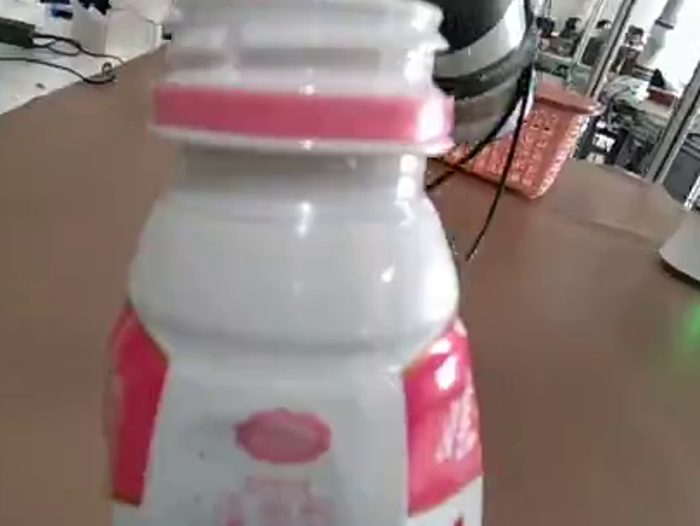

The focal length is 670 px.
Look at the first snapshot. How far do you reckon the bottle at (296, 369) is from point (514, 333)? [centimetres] 61.6
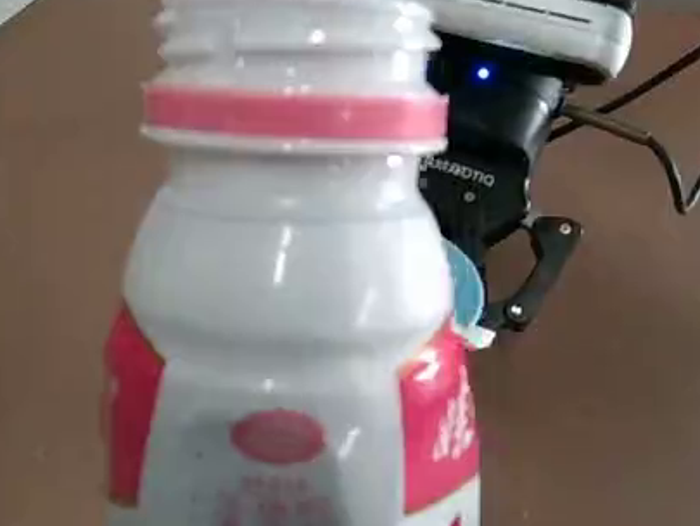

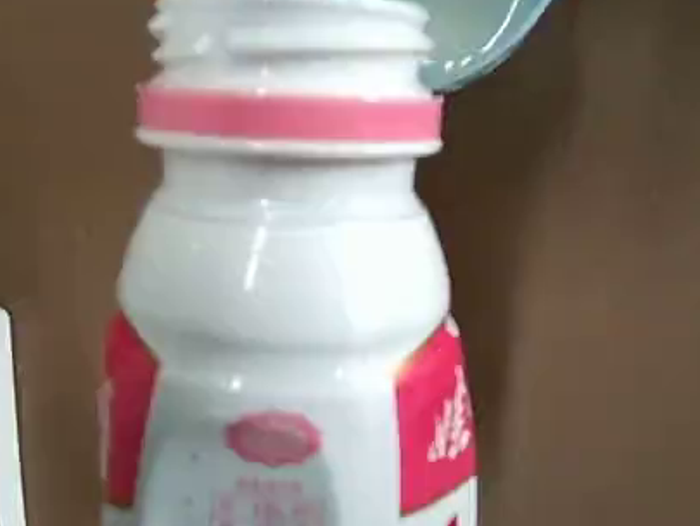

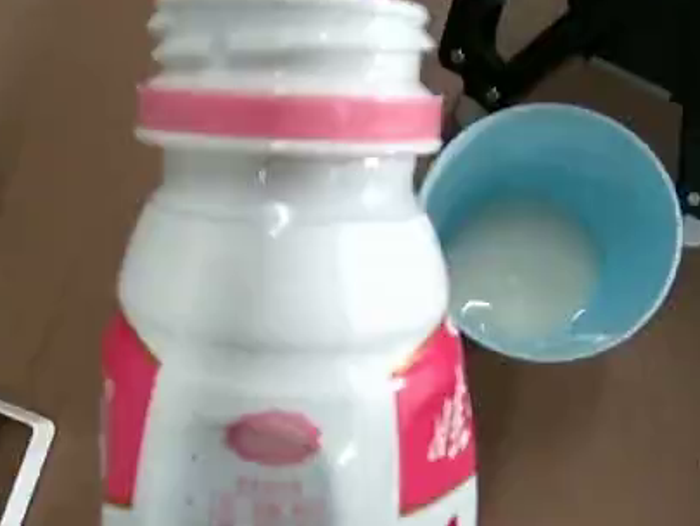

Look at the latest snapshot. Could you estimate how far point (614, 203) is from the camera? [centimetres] 22.7
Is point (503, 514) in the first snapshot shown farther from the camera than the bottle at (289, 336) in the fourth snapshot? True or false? True
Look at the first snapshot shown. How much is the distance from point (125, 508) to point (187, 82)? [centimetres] 5.3
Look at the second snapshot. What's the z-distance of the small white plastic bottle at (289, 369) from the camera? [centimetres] 7.6
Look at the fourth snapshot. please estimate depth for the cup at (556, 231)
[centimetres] 26.4
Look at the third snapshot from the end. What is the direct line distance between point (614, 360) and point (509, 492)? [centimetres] 12.1
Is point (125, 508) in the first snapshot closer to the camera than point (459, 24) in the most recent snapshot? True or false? True
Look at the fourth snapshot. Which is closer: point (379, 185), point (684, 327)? point (379, 185)
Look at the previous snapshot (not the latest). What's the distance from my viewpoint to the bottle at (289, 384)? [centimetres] 7.5
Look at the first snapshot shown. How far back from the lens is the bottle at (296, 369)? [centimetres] 7.6
